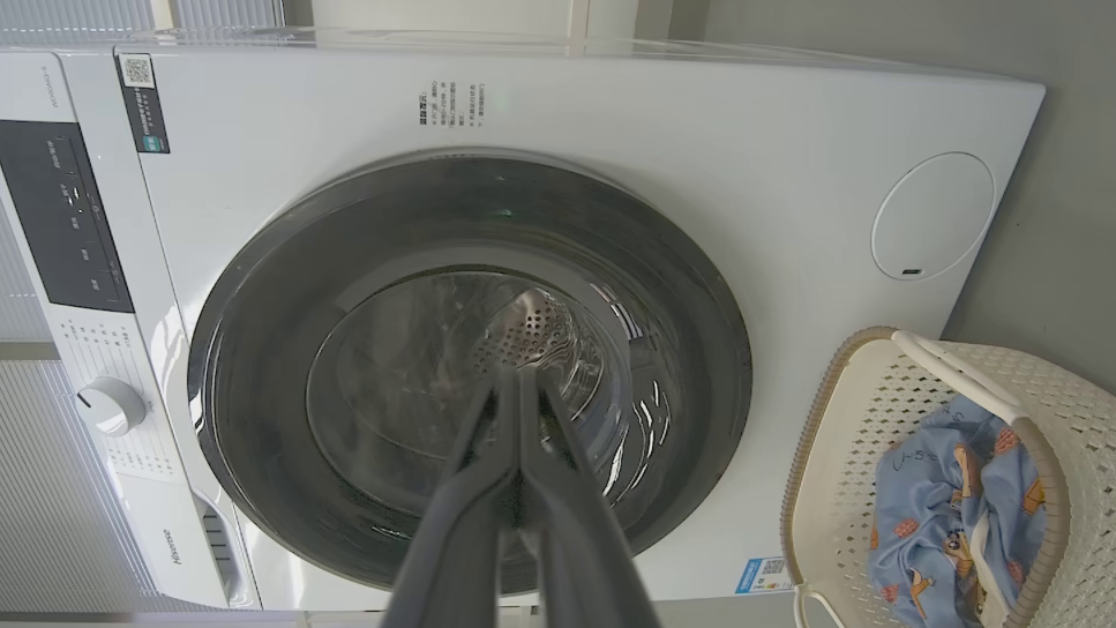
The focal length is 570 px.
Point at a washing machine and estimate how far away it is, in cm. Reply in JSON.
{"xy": [341, 218], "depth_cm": 39.0}
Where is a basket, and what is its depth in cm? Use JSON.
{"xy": [1115, 469], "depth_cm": 30.1}
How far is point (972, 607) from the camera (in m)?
0.399
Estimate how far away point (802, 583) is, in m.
0.522
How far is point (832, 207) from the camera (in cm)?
42.9
